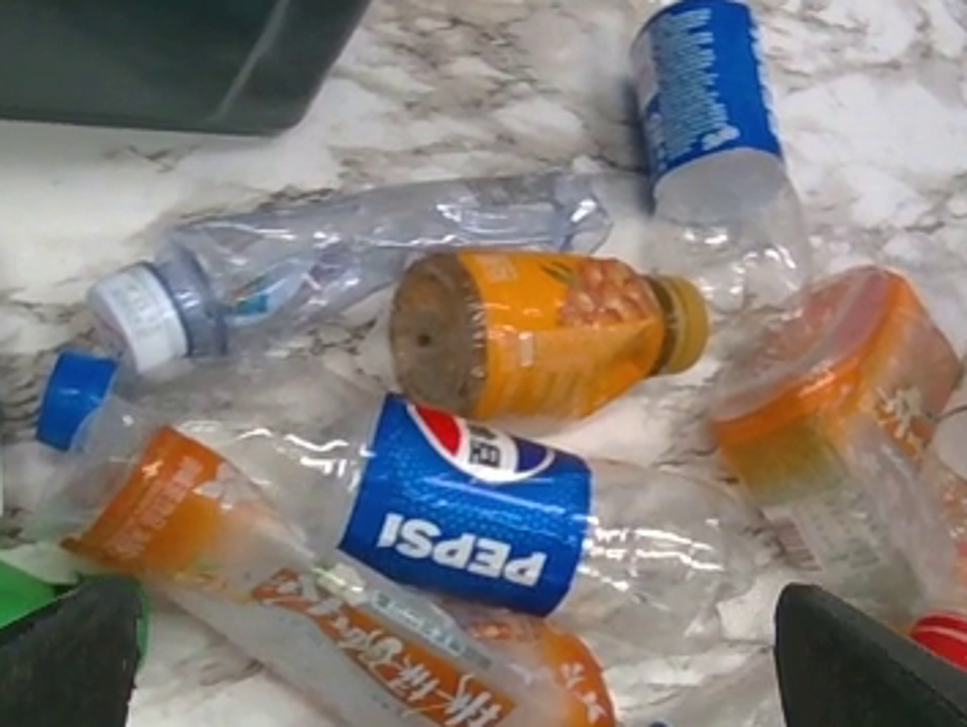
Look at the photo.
As seen in the frame, should the Pepsi-capped bottle seen at (468, 512) be carried up or down to reach the small orange bottle seen at (514, 337)?
up
Say the small orange bottle seen at (514, 337) slides left. Does it end up farther from the gripper?
no
